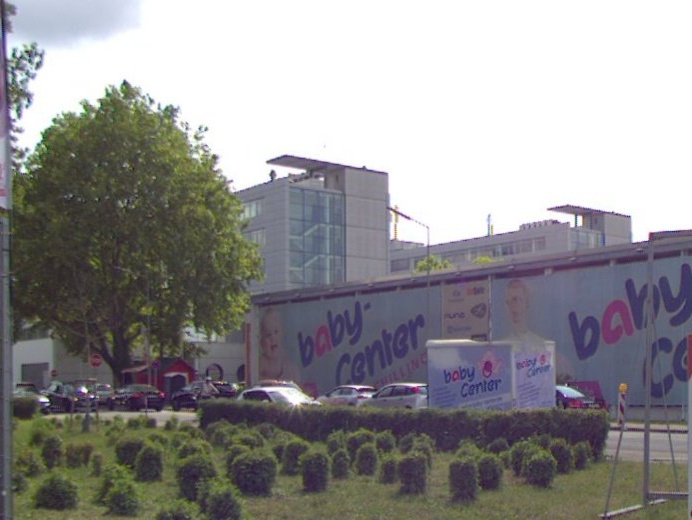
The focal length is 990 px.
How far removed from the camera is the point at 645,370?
4107 centimetres

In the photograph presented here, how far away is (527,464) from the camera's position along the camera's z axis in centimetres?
1329

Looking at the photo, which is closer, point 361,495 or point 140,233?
point 361,495

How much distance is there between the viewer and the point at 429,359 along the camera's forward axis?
993 inches

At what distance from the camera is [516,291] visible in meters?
47.6

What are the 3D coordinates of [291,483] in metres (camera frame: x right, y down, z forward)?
(-0.70, 2.76, 12.65)

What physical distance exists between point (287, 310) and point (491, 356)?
4125 cm

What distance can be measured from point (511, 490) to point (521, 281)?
1421 inches

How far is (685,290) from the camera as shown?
3969 cm

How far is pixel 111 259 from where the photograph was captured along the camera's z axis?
7499cm

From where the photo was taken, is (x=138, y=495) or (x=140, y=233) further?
(x=140, y=233)

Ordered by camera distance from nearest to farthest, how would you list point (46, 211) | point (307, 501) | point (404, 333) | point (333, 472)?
1. point (307, 501)
2. point (333, 472)
3. point (404, 333)
4. point (46, 211)

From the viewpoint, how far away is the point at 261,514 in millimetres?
10152

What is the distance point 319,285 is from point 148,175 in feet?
49.0

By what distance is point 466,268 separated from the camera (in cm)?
5025

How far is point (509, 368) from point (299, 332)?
133 feet

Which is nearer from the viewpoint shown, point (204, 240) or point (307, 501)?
point (307, 501)

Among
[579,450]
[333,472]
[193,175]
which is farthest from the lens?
[193,175]

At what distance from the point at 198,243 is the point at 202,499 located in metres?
63.0

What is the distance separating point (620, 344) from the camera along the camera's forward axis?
138ft

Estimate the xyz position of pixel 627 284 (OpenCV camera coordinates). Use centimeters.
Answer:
(1223, 100, 4214)

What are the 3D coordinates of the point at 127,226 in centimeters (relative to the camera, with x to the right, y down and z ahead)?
(-1397, -191, 6664)

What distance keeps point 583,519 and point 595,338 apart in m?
35.0
